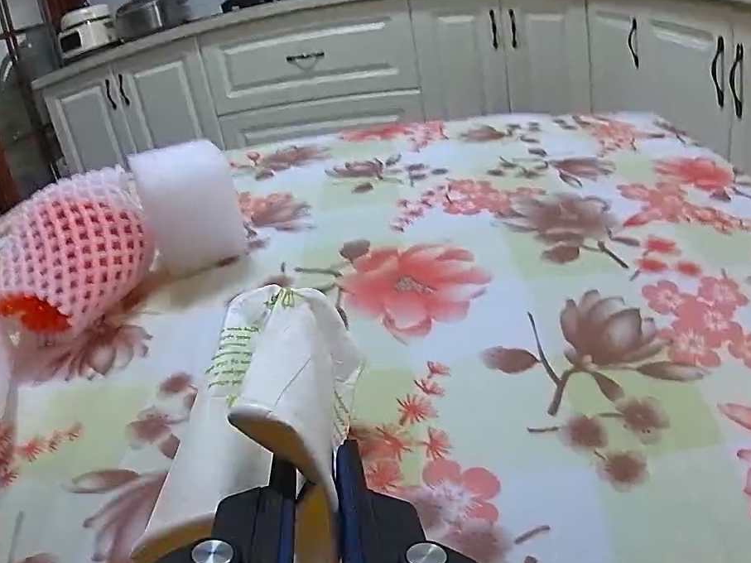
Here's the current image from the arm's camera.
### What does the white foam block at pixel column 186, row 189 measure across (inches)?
2.2

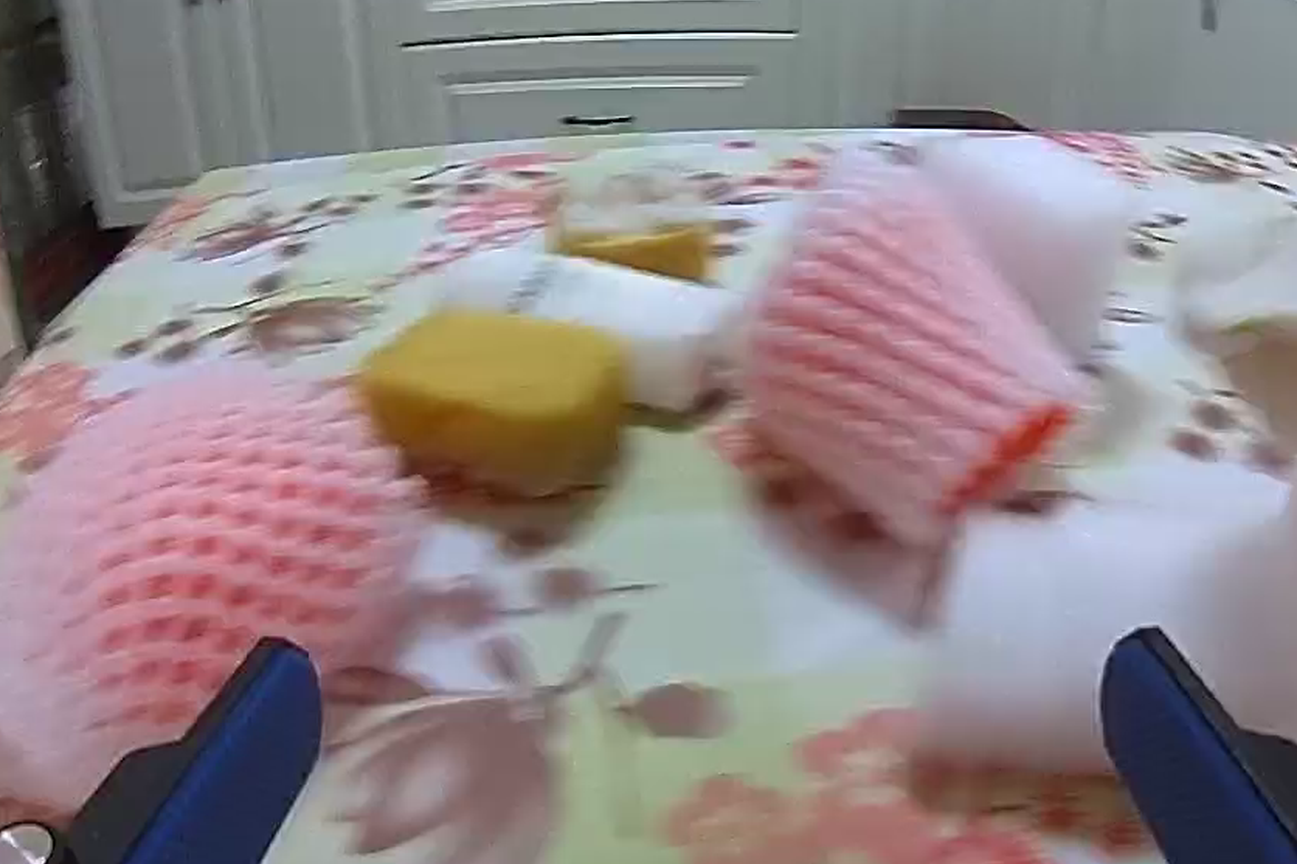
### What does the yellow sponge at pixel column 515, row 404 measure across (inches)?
2.8

